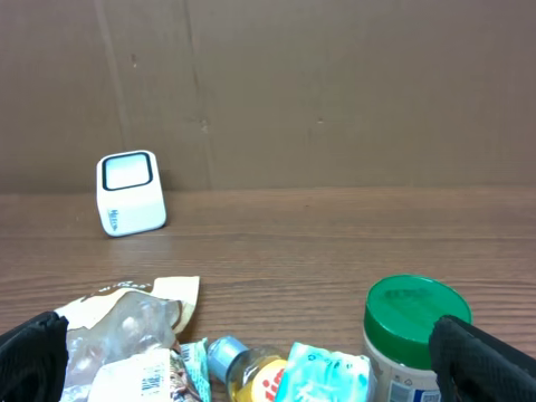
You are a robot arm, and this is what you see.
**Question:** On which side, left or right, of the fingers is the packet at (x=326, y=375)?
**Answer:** right

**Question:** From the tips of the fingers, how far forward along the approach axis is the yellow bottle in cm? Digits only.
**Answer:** 11.4

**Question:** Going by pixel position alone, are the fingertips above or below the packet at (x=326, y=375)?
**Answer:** above

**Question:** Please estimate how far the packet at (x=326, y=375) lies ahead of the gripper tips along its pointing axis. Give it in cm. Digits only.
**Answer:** 7.7

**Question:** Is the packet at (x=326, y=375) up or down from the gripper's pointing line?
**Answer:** down

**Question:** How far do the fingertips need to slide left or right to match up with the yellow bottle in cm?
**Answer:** left 0.8

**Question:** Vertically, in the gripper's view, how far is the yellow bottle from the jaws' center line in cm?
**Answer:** down 14.8

